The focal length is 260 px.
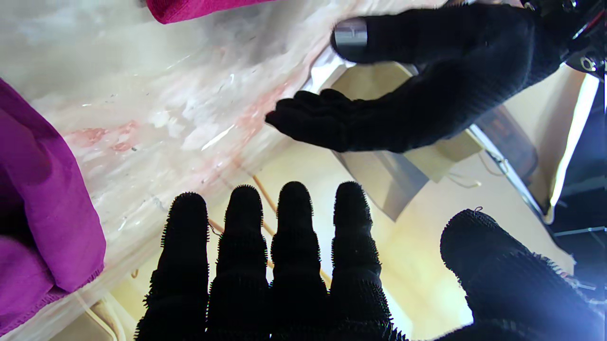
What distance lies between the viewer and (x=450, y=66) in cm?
13.7

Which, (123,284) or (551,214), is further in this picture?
(551,214)

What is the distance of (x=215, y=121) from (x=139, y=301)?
0.491m

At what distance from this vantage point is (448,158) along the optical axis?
1.544 feet

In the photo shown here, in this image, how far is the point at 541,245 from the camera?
39.65 inches

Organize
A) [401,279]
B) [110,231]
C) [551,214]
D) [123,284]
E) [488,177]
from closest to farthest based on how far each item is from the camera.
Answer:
[110,231] < [123,284] < [401,279] < [488,177] < [551,214]

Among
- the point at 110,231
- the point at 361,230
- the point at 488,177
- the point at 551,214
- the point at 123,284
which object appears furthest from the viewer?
the point at 551,214

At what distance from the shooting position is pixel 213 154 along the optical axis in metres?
0.313

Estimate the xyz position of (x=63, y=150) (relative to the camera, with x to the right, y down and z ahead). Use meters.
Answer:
(-0.110, -0.011, 0.119)

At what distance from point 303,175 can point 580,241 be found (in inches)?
122.12

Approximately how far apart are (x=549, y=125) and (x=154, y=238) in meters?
2.125

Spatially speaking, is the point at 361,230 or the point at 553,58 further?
the point at 553,58

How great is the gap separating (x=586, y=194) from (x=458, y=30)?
364.9cm

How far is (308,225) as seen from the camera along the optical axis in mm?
118

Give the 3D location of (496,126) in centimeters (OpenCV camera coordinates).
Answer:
(106.0, -25.2, 138.3)

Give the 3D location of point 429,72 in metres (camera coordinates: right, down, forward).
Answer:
(0.075, -0.058, 0.148)

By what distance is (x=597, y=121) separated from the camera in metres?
2.458

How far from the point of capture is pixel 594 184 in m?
2.488

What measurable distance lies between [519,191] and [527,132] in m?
0.639

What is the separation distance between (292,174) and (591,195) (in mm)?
3356

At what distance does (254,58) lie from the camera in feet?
0.673

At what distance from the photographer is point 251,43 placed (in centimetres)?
18.6

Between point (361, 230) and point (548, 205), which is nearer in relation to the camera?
point (361, 230)
